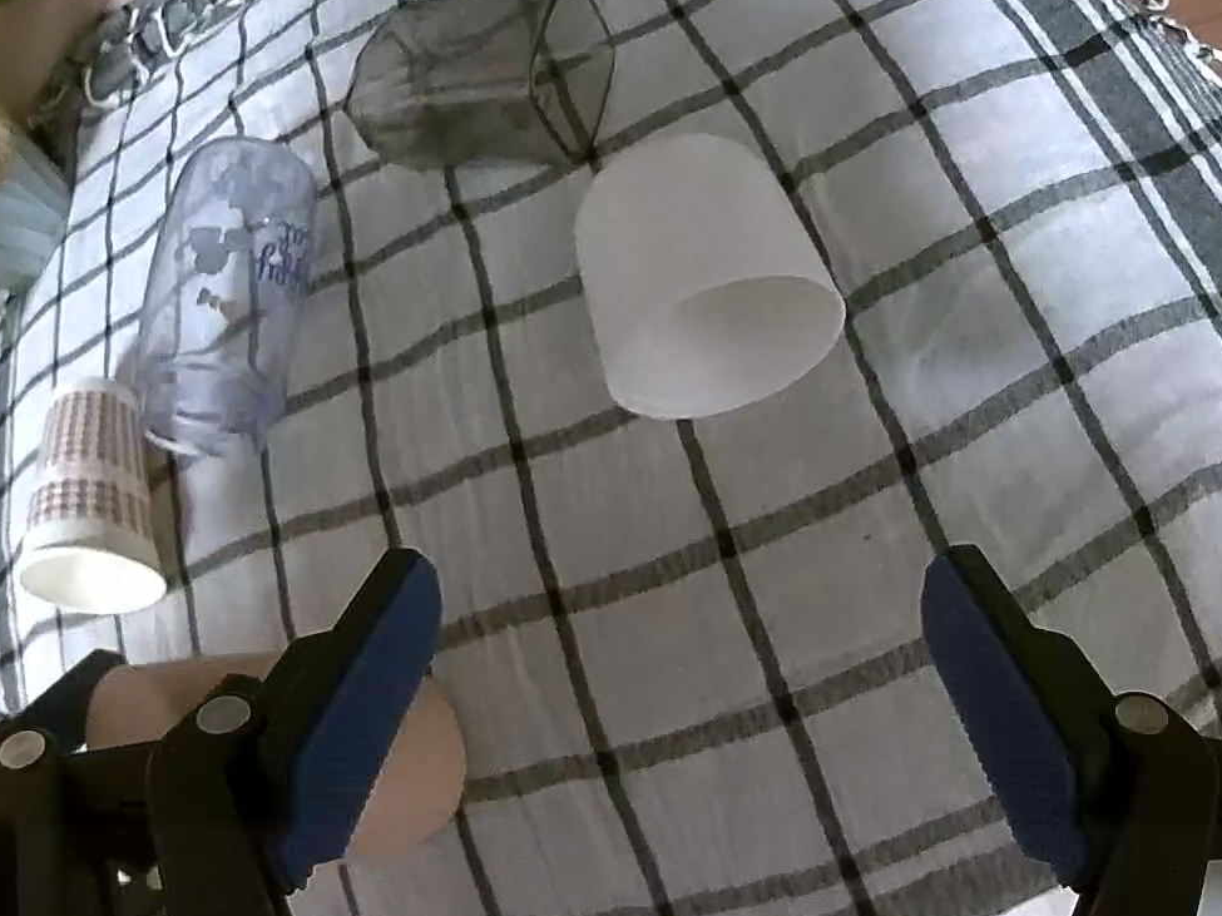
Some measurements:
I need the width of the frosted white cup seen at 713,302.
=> roughly 6.2 cm
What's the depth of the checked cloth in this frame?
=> Around 21.5 cm.
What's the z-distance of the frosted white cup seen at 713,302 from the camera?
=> I'd estimate 19.3 cm.
